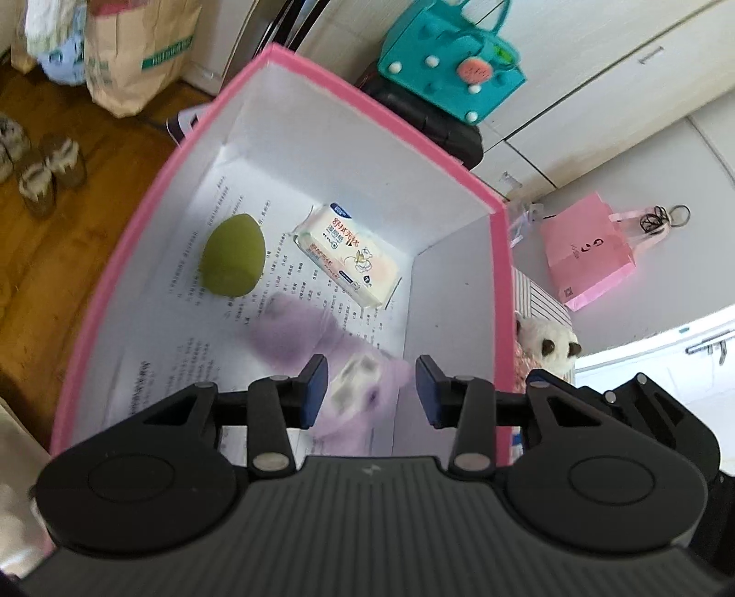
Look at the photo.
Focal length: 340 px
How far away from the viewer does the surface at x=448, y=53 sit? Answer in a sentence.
The surface at x=448, y=53 is at a depth of 58.9 centimetres.

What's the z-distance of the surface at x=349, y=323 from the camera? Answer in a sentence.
Looking through the camera, the surface at x=349, y=323 is about 26.0 centimetres away.

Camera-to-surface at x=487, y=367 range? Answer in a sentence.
From the lens, the surface at x=487, y=367 is about 20.3 centimetres away.

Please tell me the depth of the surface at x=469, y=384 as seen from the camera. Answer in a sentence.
In this image, the depth of the surface at x=469, y=384 is roughly 10.6 centimetres.

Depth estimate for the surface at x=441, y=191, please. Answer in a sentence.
The range from the camera to the surface at x=441, y=191 is 24.5 centimetres.

